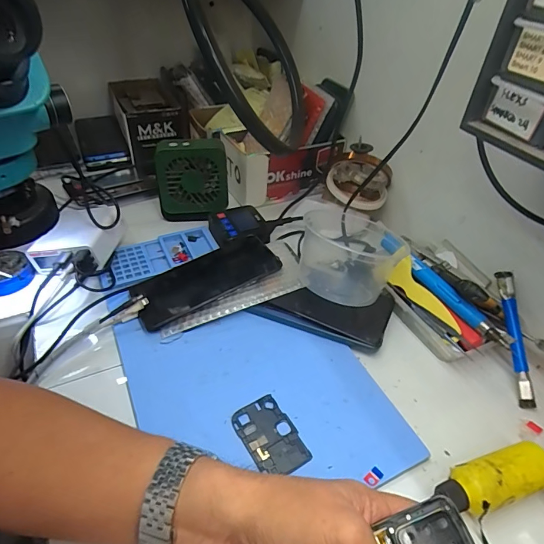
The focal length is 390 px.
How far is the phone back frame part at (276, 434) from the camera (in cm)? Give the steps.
Edges: (249, 404), (291, 473)
Physical size parallel to the image plane ≈ 7.1 cm
Size in pixels = √((291 - 249)² + (473 - 404)²) = 81 px
Depth = focal length × physical size / size in pixels = 390 × 7.1 / 81 = 34.2 cm
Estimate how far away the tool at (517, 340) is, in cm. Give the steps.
Edges: (503, 271), (529, 409)
Physical size parallel to the image plane ≈ 14.6 cm
Size in pixels = √((529 - 503)² + (409 - 271)²) = 140 px
Depth = focal length × physical size / size in pixels = 390 × 14.6 / 140 = 40.7 cm
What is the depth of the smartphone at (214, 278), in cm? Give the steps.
Edges: (138, 315), (270, 249)
Physical size parallel to the image plane ≈ 17.0 cm
Size in pixels = √((270 - 138)² + (315 - 249)²) = 148 px
Depth = focal length × physical size / size in pixels = 390 × 17.0 / 148 = 44.8 cm
